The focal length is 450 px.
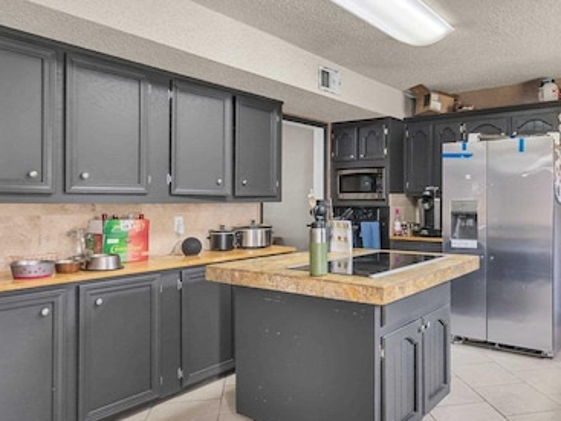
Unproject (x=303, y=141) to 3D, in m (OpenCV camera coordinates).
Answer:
(0.29, -0.80, 5.21)

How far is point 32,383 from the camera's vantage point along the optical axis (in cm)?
255

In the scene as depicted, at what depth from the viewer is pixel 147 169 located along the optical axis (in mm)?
3180

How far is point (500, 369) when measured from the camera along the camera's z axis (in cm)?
333

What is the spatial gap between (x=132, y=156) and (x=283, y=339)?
153cm

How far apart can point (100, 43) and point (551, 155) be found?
10.9 feet

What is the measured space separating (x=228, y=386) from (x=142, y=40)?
2316mm

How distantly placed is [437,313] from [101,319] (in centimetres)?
194

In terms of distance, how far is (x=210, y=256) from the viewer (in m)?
3.54

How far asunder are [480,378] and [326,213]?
1944 millimetres

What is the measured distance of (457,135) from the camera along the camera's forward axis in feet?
14.6

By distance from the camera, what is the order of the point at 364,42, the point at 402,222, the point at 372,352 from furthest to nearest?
the point at 402,222 → the point at 364,42 → the point at 372,352

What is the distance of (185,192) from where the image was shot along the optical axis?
3.43 metres

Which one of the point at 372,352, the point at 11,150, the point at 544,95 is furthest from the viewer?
the point at 544,95

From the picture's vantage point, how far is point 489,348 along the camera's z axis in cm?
383

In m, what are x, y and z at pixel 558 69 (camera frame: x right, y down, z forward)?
(2.55, -1.29, 3.76)

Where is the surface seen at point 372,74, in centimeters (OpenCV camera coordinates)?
(88, -129, 414)

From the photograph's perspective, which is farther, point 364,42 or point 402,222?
point 402,222

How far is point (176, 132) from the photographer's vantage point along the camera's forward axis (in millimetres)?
3345

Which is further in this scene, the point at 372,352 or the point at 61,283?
the point at 61,283

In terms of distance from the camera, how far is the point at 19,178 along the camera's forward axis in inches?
103

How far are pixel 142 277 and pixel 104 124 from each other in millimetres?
960

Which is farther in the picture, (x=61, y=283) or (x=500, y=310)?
(x=500, y=310)
